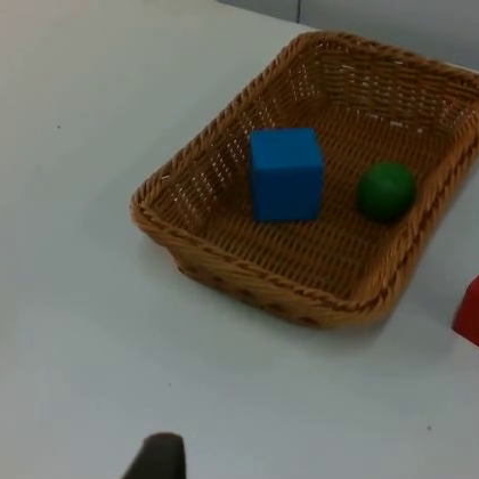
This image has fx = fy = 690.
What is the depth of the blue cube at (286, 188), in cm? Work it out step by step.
Physical size: about 6.8 cm
Endpoints: (285, 129), (288, 221)
Size in the image = sqrt((288 - 285)^2 + (221 - 129)^2) = 92 px
Distance = focal length * physical size / size in the image = 690 * 6.8 / 92 = 51.0 cm
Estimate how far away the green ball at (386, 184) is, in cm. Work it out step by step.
Physical size: about 4.4 cm
Endpoints: (386, 162), (386, 221)
Size in the image = 221 - 162 = 59 px
Distance = focal length * physical size / size in the image = 690 * 4.4 / 59 = 51.5 cm
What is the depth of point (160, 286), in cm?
51.5
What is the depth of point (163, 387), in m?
0.458
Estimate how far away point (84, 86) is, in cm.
68.7
